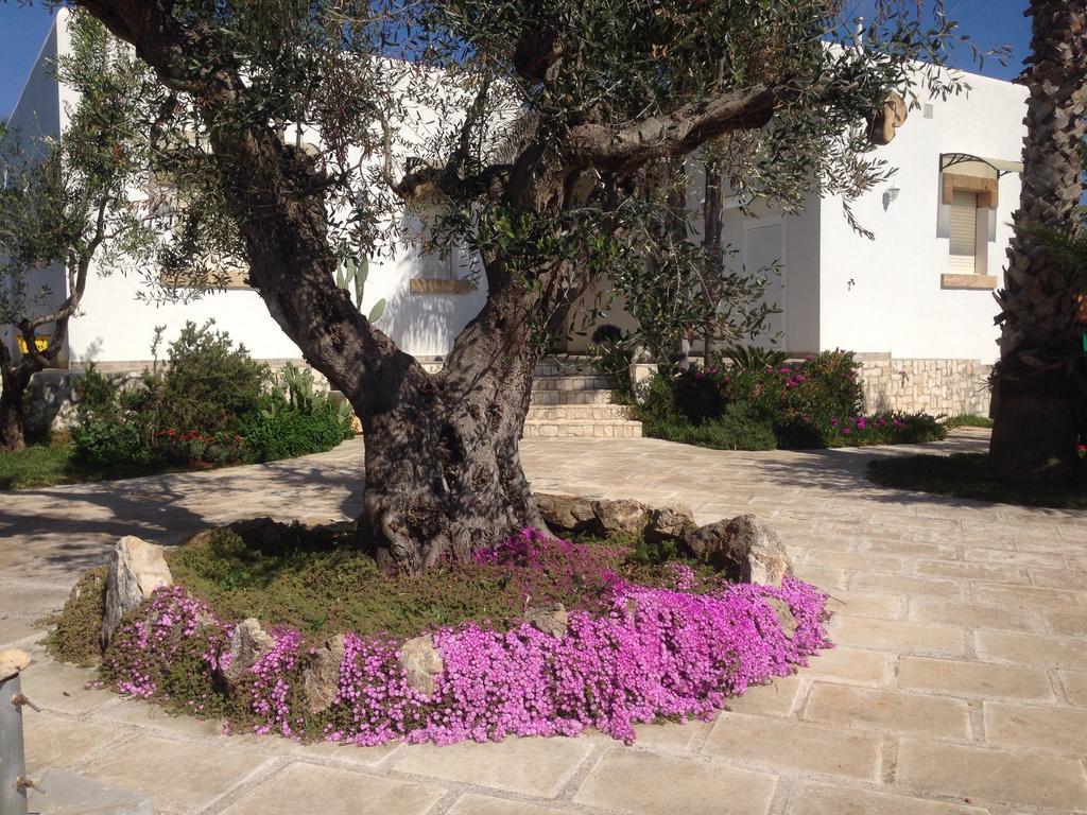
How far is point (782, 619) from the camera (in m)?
4.961
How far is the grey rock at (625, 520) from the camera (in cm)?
646.1
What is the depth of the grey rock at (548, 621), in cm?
440.0
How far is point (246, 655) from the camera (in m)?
4.180
